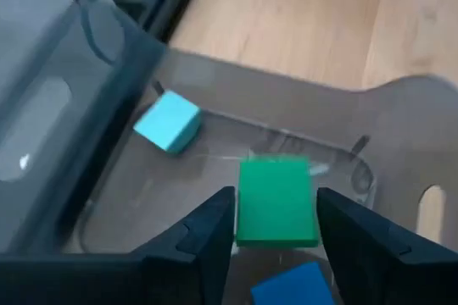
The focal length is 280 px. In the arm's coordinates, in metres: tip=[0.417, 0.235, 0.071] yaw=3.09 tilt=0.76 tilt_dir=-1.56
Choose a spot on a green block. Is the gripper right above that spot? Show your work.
Green block: at (276, 212)
Where the gripper would land: (277, 202)
Error right in the picture ≈ -0.002 m
Error up in the picture ≈ -0.005 m
Picture right, in the arm's axes = (cos(yaw), sin(yaw)) = (cos(3.09), sin(3.09)) = (-0.999, 0.052)
Picture up, in the arm's axes = (-sin(yaw), cos(yaw)) = (-0.052, -0.999)
Move = error right × picture right + error up × picture up = -0.002 × (-0.999, 0.052) + (-0.005) × (-0.052, -0.999) = (0.002, 0.005) m
Goal = tip + move = (0.417, 0.235) + (0.002, 0.005) = (0.419, 0.240) m
Distance to move = √(0.002² + 0.005²) = 0.005 m
Lined up (within 0.02 m)? 0.005 < 0.02, so yes
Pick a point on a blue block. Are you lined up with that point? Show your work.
Blue block: at (168, 125)
Where the gripper would land: (277, 202)
Error right in the picture ≈ -0.069 m
Error up in the picture ≈ 0.065 m
Picture right, in the arm's axes = (cos(yaw), sin(yaw)) = (cos(3.09), sin(3.09)) = (-0.999, 0.052)
Picture up, in the arm's axes = (-sin(yaw), cos(yaw)) = (-0.052, -0.999)
Move = error right × picture right + error up × picture up = -0.069 × (-0.999, 0.052) + 0.065 × (-0.052, -0.999) = (0.066, -0.069) m
Goal = tip + move = (0.417, 0.235) + (0.066, -0.069) = (0.483, 0.166) m
Distance to move = √(0.066² + (-0.069)²) = 0.095 m
Lined up (within 0.02 m)? 0.095 ≥ 0.02, so no
